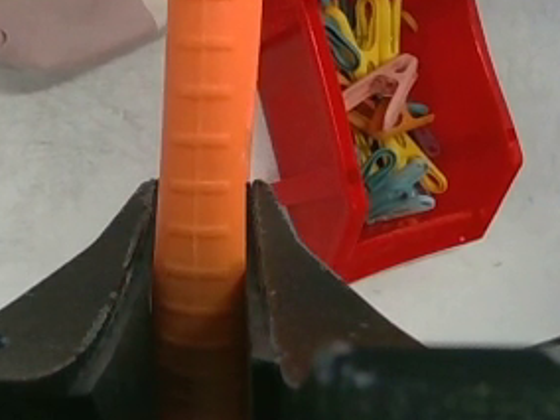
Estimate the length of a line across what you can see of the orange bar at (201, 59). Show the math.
Physical size ≈ 1.1 cm
Edge pixels: (167, 58), (257, 61)
Size in the image = √((257 − 167)² + (61 − 58)²) = 90 px
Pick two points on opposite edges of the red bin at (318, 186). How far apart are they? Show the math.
Physical size ≈ 13.0 cm
Edge pixels: (268, 126), (489, 59)
Size in the image = √((489 − 268)² + (126 − 59)²) = 231 px
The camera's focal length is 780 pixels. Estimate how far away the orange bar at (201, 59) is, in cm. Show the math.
Depth = focal length × physical size ÷ size in the image = 780 × 1.1 ÷ 90 = 9.5 cm
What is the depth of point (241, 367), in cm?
10.4
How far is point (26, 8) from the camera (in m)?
0.39
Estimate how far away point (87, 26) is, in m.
0.40
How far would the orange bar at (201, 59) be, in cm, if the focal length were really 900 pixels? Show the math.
Depth = focal length × physical size ÷ size in the image = 900 × 1.1 ÷ 90 = 11.0 cm
